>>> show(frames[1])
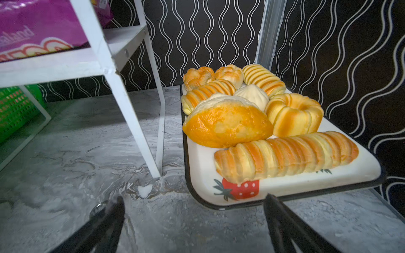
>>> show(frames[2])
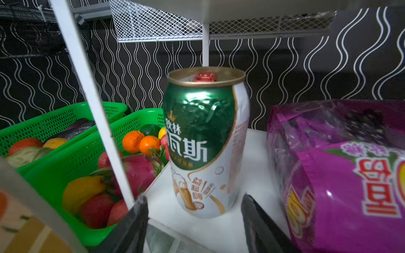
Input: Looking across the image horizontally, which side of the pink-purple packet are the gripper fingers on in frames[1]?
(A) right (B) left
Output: A
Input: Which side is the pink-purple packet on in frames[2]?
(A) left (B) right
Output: B
